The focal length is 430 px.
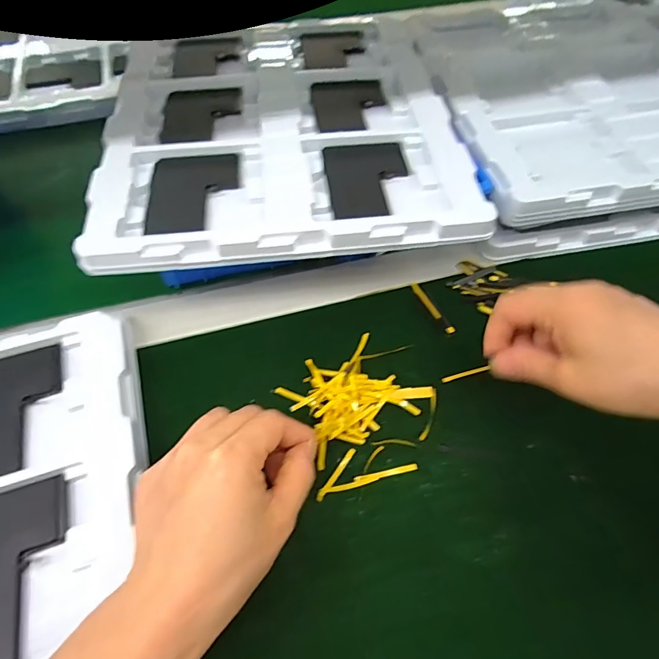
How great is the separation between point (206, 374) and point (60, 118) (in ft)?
1.199

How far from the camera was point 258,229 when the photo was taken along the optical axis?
0.290 meters

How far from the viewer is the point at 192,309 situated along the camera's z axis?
1.160ft

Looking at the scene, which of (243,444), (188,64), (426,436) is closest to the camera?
(243,444)

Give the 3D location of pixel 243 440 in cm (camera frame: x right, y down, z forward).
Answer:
(-4.3, 5.5, 21.6)

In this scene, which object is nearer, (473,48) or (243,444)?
(243,444)

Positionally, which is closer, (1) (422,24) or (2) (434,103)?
(2) (434,103)

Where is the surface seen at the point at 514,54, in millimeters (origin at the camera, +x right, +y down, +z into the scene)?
(199, -296, 466)

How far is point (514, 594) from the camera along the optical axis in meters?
0.242

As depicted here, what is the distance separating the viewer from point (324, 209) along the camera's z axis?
12.20 inches

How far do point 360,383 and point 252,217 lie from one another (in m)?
0.139

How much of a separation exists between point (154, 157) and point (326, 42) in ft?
0.769

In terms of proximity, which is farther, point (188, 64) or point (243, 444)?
point (188, 64)

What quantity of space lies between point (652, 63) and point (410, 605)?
58.4cm

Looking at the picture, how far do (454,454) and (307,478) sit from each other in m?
0.104

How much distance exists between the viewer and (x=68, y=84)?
19.79 inches

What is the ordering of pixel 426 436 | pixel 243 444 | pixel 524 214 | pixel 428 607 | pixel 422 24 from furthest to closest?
pixel 422 24
pixel 524 214
pixel 426 436
pixel 428 607
pixel 243 444

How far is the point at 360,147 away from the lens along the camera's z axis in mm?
354

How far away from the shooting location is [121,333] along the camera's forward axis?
0.313 metres

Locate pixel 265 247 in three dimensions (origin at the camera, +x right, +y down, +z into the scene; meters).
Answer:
(-0.042, -0.055, 0.287)

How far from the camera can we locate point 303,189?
1.022 feet

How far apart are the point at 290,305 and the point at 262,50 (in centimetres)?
26.9

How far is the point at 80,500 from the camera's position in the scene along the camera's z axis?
0.845ft
